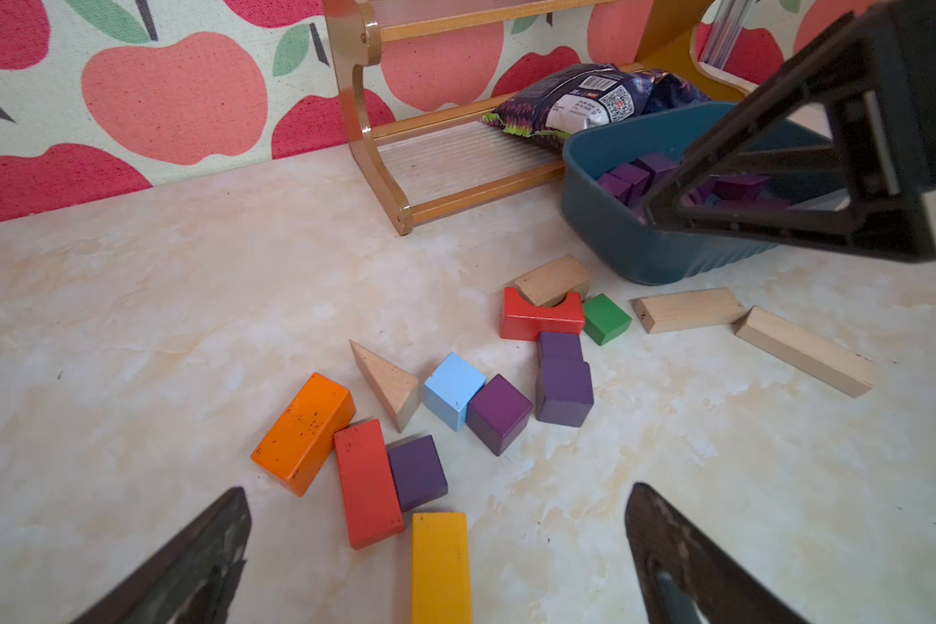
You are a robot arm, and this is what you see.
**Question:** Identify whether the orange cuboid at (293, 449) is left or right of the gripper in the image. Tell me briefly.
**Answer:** Easy: left.

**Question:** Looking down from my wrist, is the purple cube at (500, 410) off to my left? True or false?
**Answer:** false

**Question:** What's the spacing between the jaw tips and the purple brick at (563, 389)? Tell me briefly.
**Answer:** 164 mm, roughly.

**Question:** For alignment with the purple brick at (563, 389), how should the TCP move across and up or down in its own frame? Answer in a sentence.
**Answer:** Shift 83 mm right and 72 mm down.

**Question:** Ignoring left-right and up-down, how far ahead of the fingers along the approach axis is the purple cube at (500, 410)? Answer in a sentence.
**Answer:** It's 109 mm.

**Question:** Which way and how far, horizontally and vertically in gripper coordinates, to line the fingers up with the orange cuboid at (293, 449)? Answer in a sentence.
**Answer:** It's 80 mm left and 86 mm down.

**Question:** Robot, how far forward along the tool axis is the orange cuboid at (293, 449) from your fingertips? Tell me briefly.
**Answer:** Close to 91 mm.

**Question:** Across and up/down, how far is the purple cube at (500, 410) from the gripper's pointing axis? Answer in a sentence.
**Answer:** You'd move 41 mm right and 76 mm down.

